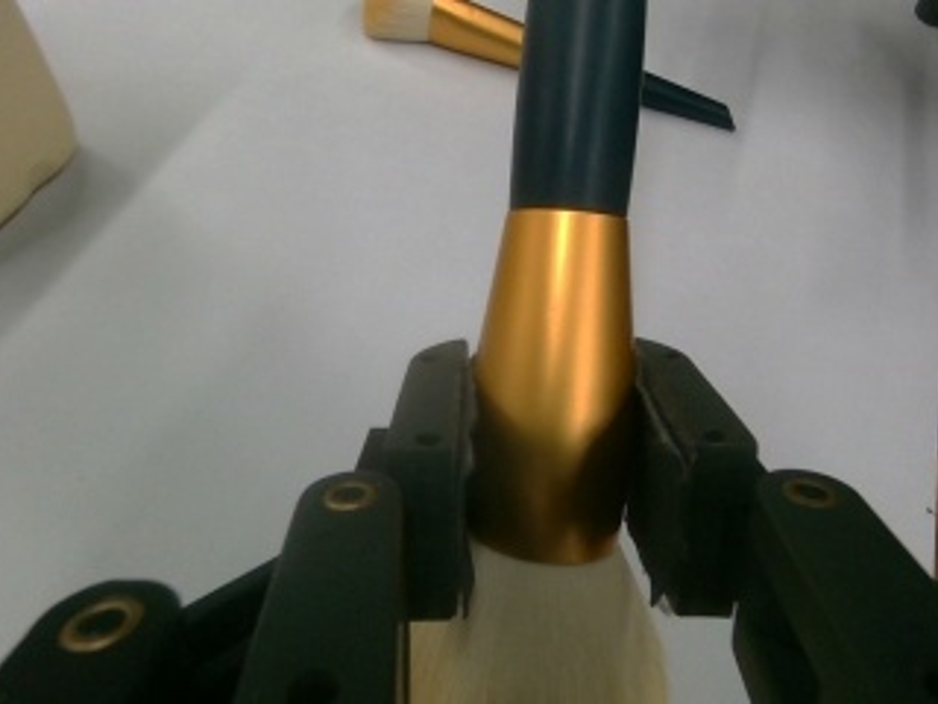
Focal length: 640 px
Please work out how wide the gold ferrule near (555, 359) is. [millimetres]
19 mm
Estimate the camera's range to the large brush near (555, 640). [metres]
0.073 m
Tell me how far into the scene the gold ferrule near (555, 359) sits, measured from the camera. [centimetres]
7.4 cm
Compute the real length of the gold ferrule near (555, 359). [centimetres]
4.1 cm
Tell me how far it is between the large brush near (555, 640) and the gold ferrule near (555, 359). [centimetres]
3.3 cm
